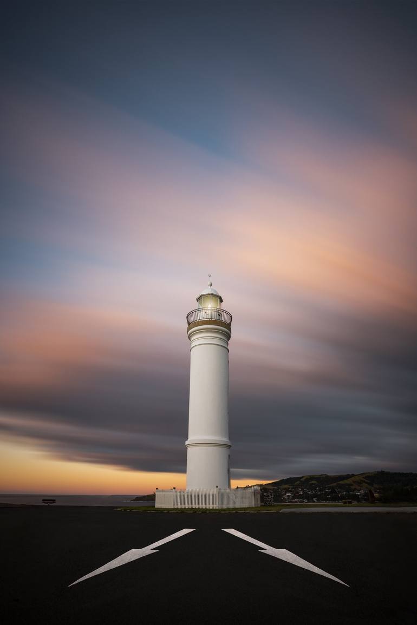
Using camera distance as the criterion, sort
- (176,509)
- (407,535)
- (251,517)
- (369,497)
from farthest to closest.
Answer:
(369,497) → (176,509) → (251,517) → (407,535)

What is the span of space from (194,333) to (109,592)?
26830 mm

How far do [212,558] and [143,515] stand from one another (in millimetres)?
14318

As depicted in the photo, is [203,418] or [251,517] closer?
[251,517]

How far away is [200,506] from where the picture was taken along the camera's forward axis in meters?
25.0

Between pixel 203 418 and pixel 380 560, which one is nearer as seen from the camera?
pixel 380 560

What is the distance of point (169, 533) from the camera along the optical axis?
1078 centimetres

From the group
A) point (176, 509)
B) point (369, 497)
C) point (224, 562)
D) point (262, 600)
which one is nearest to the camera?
point (262, 600)

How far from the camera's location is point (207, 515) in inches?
760

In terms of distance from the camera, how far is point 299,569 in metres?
6.15

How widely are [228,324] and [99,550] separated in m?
24.0

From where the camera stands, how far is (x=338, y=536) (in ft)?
34.7

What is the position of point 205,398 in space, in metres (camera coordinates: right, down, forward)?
(-0.22, 6.29, 29.05)

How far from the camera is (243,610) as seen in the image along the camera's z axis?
4.14 meters

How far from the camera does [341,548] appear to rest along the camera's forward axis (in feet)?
27.5

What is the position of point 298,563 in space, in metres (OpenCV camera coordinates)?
(1.48, 4.14, 6.55)

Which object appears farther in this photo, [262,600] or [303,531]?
[303,531]

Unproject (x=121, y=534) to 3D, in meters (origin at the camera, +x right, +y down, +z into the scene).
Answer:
(-2.34, 5.99, 10.70)

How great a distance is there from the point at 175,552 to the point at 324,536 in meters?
4.81

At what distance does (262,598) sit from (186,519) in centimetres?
1357

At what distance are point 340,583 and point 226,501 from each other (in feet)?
71.6

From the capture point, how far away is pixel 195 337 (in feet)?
103

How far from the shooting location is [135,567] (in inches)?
244
